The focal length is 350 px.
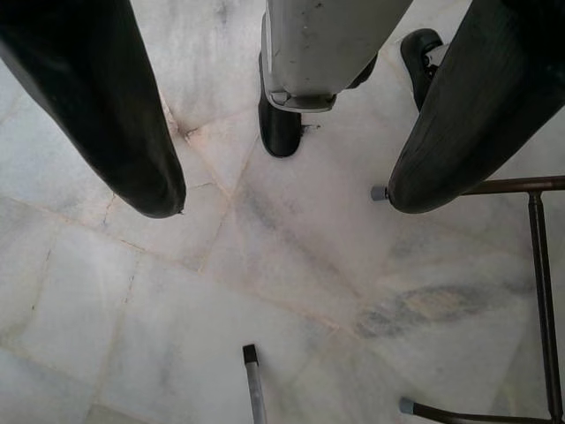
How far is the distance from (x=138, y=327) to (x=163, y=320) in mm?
45

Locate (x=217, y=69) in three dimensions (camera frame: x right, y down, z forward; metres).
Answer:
(-0.108, -0.246, 0.588)

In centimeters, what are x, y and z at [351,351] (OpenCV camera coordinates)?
(12.4, 23.8, 63.1)

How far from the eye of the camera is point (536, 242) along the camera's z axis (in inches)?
19.96

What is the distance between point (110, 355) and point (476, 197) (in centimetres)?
69.8

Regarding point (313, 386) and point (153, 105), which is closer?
point (153, 105)

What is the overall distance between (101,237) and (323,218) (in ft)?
1.243

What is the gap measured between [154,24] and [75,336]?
0.539 metres

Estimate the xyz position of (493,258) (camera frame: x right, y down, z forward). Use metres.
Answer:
(0.383, 0.074, 0.639)

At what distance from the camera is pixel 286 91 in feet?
1.169

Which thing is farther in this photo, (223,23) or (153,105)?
(223,23)

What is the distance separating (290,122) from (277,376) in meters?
0.438

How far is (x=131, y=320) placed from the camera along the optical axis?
60.8 cm

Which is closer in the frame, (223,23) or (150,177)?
(150,177)

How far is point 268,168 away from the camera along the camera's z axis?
0.611 metres

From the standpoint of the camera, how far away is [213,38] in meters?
0.582

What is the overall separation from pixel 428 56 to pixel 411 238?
30.6 centimetres

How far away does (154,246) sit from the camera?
1.983 ft

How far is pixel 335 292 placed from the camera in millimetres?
626

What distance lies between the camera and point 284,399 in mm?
626

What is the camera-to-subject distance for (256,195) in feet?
2.011
